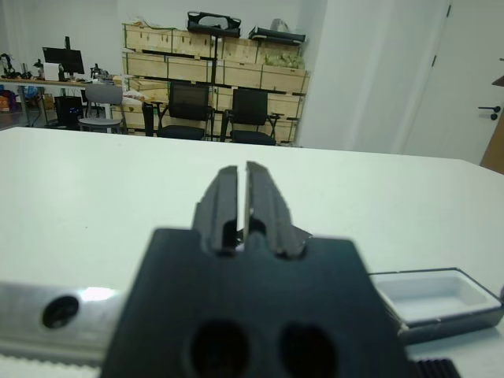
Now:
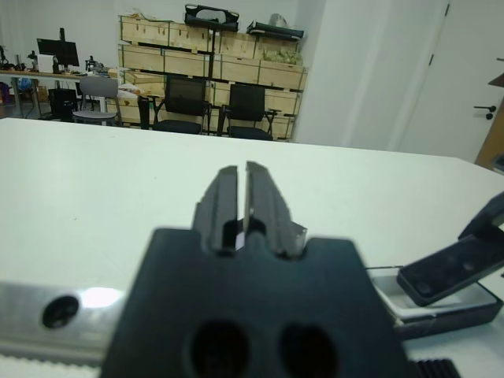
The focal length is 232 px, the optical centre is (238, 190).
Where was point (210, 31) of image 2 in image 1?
[213, 38]
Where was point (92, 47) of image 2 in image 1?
[97, 55]
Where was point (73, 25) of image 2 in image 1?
[78, 32]
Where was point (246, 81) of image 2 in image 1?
[248, 86]
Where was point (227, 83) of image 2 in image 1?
[230, 88]
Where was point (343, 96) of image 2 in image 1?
[346, 99]
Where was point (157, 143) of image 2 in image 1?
[162, 150]
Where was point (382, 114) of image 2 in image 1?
[385, 116]
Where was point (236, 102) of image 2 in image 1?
[239, 107]
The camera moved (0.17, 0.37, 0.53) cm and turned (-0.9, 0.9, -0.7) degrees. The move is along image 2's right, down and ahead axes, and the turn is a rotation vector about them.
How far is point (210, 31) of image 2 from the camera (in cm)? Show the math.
In image 1: (213, 38)
Lens distortion: small
Corrected for the turn = (213, 38) rotated by (0.9, -0.9, 0.7) degrees = (211, 32)
Shift in x = 211 − 210 = 1 px, too small to triangulate
Estimated depth ≈ 267.8 cm
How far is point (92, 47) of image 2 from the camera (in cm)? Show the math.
In image 1: (97, 55)
Lens distortion: small
Corrected for the turn = (97, 55) rotated by (0.9, -0.9, 0.7) degrees = (92, 47)
Shift in x = 92 − 92 = 0 px, too small to triangulate
Estimated depth ≈ 330.4 cm
